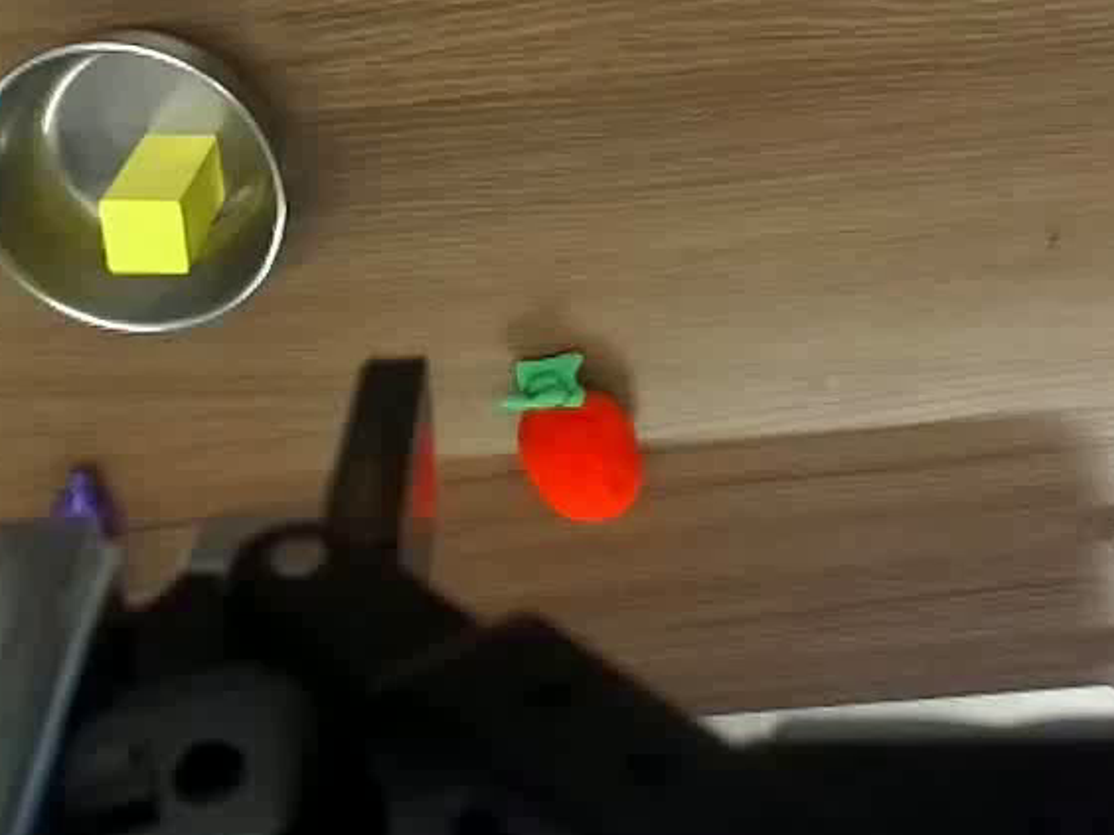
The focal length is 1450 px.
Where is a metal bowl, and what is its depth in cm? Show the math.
Location: (119, 87)
Edge pixels: (76, 43), (171, 330)
Apparent size = √((171 − 76)² + (330 − 43)²) = 302 px
True size ≈ 11.7 cm
Depth = focal length × true size / apparent size = 1450 × 11.7 / 302 = 56.2 cm
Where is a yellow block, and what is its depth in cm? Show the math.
Location: (162, 196)
Edge pixels: (99, 204), (218, 204)
Apparent size = 218 − 99 = 119 px
True size ≈ 4.5 cm
Depth = focal length × true size / apparent size = 1450 × 4.5 / 119 = 54.8 cm
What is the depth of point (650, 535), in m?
0.671
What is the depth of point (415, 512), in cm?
13.1
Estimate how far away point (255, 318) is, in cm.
61.9
